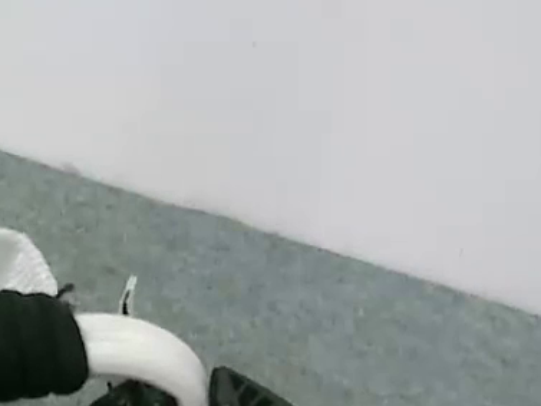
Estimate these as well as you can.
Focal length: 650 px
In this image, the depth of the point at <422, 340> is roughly 45.2 centimetres.
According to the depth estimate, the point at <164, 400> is 11.7 centimetres from the camera.
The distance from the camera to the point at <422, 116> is 44.5 centimetres.
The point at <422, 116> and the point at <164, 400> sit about 36.2 centimetres from each other.
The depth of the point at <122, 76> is 42.8 centimetres.
